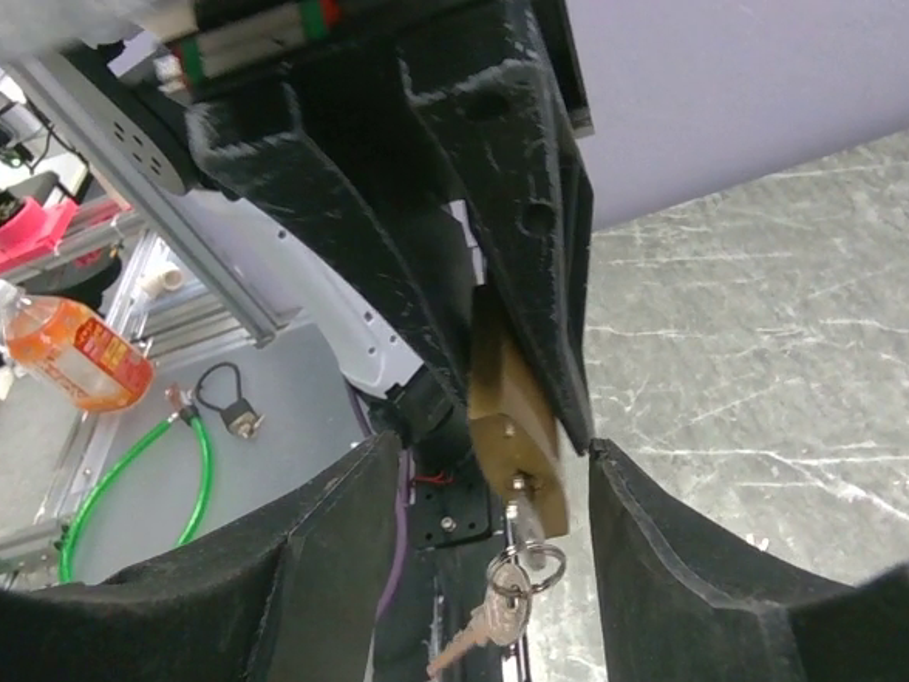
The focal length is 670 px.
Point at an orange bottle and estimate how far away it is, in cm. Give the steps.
Location: (62, 344)
Edges: (39, 376), (89, 307)
Span in the image = sqrt((89 - 39)**2 + (376 - 307)**2) = 85 px
Physical span ~ 9.8 cm
Distance = focal length * physical span / span in the image = 670 * 9.8 / 85 = 77.2 cm
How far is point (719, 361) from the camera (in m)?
0.61
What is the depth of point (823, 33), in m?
0.67
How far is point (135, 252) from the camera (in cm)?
115.7
